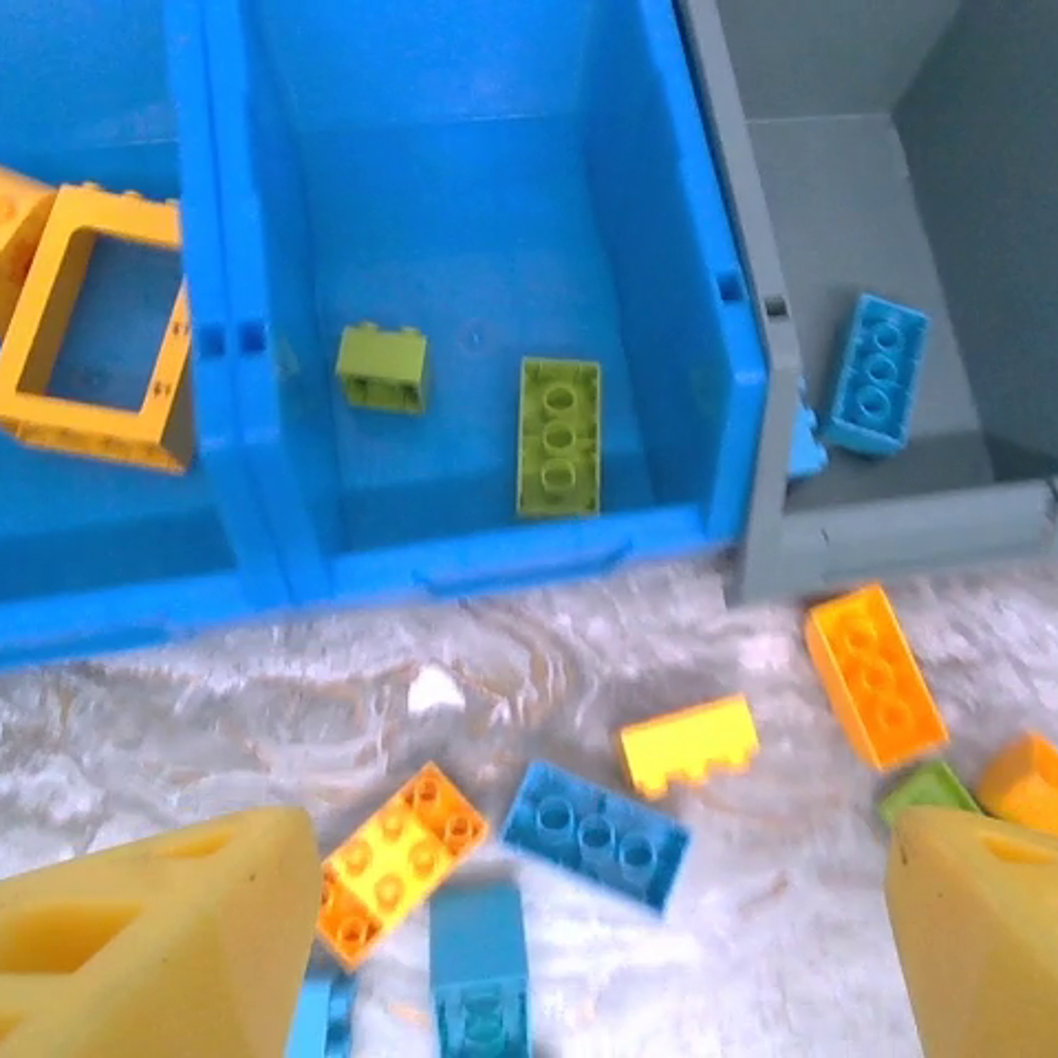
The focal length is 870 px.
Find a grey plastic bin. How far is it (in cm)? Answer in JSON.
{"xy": [935, 155], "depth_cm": 39.7}
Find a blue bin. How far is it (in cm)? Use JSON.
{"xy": [483, 175], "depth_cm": 38.9}
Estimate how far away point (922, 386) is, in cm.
38.9
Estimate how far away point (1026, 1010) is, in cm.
6.5
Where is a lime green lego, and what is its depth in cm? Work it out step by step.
Location: (558, 446)
Endpoints: (518, 437), (598, 439)
Apparent size = √((598 − 518)² + (439 − 437)²) = 80 px
Actual size ≈ 3.1 cm
Distance from the camera = focal length × actual size ÷ apparent size = 870 × 3.1 ÷ 80 = 33.7 cm
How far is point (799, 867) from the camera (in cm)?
33.1
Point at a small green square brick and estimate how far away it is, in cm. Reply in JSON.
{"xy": [935, 783], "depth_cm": 33.6}
